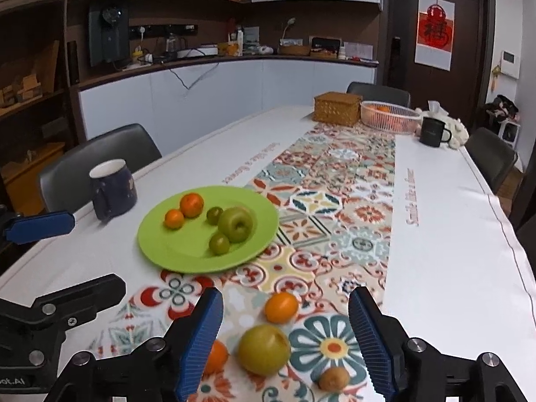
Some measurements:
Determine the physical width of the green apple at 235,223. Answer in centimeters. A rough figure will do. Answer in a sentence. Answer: A gripper closing on the green apple at 235,223 needs an opening of about 5cm.
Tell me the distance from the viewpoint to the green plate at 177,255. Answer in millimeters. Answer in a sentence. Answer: In this image, the depth of the green plate at 177,255 is roughly 346mm.
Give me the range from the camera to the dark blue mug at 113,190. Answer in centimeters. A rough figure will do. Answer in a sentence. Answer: From the viewpoint of this photo, the dark blue mug at 113,190 is 41cm away.
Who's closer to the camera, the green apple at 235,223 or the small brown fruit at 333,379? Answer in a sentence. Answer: Between the green apple at 235,223 and the small brown fruit at 333,379, the one that comes first in depth is the small brown fruit.
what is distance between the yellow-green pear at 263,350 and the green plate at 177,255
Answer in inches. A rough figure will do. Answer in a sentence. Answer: The green plate at 177,255 lies at a distance from the yellow-green pear at 263,350 of about 8in.
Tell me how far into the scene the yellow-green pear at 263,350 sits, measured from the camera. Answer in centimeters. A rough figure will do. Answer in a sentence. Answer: Seen from the camera, the yellow-green pear at 263,350 lies at a depth of 21cm.
